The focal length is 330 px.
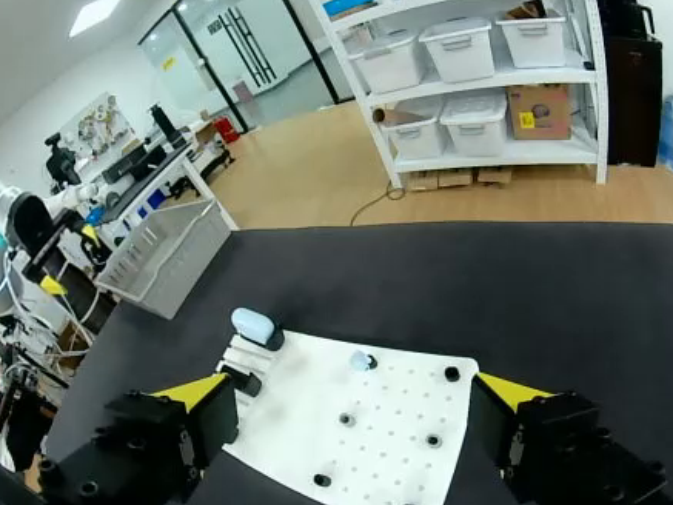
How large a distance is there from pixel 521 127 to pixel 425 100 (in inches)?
20.94

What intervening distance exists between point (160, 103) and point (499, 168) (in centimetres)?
516.6

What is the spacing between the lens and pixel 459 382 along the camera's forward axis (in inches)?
9.64

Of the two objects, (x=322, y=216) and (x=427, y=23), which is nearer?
(x=427, y=23)

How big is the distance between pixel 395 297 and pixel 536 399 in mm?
282

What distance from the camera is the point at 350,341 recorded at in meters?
0.336

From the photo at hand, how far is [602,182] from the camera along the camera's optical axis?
117.8 centimetres

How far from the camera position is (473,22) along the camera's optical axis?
3.493 ft

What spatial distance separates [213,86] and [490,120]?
13.788ft

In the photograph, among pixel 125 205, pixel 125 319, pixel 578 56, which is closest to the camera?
pixel 125 319

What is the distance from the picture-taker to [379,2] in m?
1.120

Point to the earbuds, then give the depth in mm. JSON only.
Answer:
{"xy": [362, 362], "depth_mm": 301}

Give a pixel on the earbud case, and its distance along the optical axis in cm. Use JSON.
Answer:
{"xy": [254, 324], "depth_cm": 32.9}

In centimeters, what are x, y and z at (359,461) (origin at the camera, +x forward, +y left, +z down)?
(23.1, -1.6, 17.4)

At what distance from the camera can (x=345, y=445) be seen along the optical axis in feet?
0.808

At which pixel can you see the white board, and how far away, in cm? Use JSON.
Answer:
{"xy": [382, 468], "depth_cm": 21.9}

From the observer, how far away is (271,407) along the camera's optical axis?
0.306m

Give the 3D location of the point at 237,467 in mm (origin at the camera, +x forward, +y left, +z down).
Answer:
(273, 107, 220)

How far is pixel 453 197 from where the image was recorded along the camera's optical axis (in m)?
1.584

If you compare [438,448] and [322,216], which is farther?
[322,216]
